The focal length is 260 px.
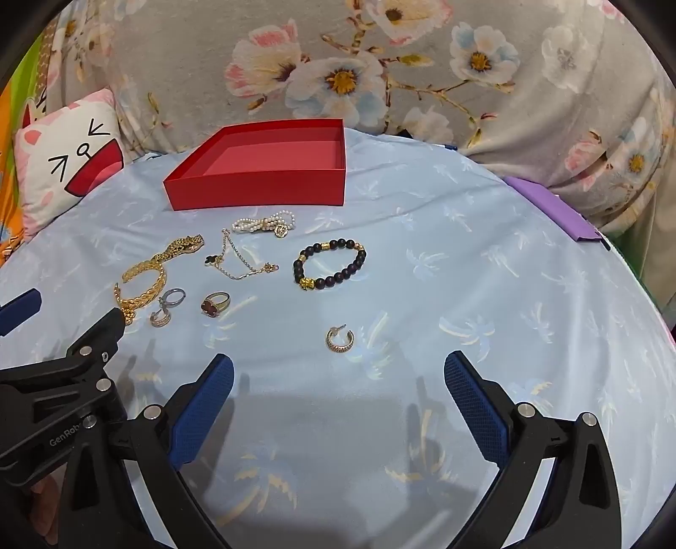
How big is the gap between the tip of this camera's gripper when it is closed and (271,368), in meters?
0.049

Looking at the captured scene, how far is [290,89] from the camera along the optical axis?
452mm

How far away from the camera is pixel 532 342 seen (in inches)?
6.51

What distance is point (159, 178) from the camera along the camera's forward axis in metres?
0.385

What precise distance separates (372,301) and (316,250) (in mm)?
76

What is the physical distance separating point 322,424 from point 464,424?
0.082m

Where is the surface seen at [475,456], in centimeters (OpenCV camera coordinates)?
(7.6, 9.6, 10.8)

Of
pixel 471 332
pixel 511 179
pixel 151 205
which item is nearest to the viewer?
pixel 471 332

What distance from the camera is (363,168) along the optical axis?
40.0cm

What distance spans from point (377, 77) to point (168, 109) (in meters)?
0.511

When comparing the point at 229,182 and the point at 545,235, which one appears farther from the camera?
the point at 545,235

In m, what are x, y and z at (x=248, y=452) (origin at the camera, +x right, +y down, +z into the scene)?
(-0.047, 0.087, 0.109)

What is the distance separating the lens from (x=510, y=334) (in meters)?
0.173

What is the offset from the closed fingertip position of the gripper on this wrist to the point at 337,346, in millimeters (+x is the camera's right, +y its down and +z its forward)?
(-2, 3, 33)

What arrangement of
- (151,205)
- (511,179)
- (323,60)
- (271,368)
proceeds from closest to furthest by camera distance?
(271,368) → (151,205) → (323,60) → (511,179)

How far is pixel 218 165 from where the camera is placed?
1.290ft

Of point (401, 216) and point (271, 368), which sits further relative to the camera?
point (401, 216)

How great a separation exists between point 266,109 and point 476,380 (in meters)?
0.637

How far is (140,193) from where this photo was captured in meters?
0.353

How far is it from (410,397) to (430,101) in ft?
1.932

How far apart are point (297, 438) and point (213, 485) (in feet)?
0.177

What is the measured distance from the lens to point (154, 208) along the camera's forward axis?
308mm

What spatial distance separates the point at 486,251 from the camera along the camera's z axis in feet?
0.839

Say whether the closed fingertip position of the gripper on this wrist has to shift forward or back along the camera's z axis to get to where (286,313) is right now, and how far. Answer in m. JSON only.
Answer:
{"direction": "forward", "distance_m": 0.054}

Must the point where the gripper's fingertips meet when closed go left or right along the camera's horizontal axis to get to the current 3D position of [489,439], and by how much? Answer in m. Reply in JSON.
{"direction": "right", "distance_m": 0.048}

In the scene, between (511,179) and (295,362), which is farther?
(511,179)

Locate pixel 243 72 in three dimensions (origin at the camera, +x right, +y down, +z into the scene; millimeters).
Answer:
(-212, -464, 403)
